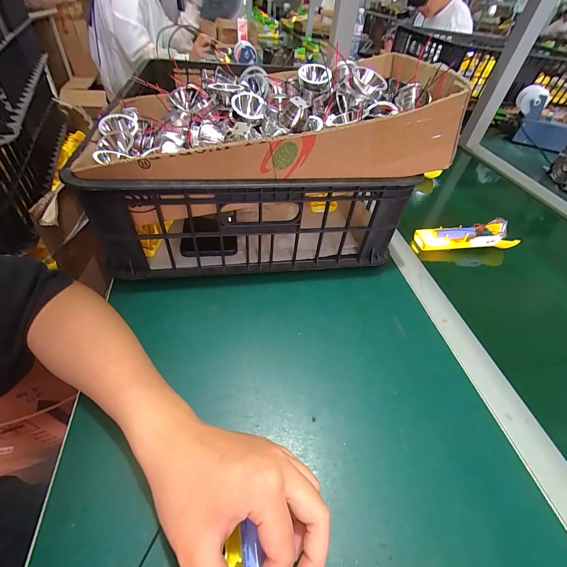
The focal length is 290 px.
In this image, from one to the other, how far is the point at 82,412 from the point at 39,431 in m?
0.57

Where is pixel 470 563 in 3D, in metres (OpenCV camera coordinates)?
(0.139, 0.209, 0.218)

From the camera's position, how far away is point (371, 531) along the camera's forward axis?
0.745 ft

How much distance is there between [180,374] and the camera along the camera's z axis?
0.30 metres

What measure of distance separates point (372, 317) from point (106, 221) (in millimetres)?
329

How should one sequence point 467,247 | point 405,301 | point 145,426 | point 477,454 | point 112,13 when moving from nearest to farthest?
point 145,426
point 477,454
point 405,301
point 467,247
point 112,13

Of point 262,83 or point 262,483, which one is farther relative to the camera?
point 262,83

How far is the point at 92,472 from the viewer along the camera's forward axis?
0.24m

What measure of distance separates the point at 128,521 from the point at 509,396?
1.225 ft

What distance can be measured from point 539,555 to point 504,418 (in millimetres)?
107

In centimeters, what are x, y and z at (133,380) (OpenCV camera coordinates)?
(-11.9, 7.7, 23.1)

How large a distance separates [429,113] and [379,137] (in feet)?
0.17

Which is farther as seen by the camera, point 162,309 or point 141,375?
point 162,309

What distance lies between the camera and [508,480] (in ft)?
0.85

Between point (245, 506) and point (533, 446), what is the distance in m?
0.28

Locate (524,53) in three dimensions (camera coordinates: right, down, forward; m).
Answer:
(0.526, -0.503, 0.639)

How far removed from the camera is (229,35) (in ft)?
4.60

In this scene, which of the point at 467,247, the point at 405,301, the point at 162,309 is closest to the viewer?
the point at 162,309

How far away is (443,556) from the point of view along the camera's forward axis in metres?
0.22

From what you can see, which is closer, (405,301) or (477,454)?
(477,454)

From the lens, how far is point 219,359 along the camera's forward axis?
318mm

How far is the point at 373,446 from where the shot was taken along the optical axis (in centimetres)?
27.0

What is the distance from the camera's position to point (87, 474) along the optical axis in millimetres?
240
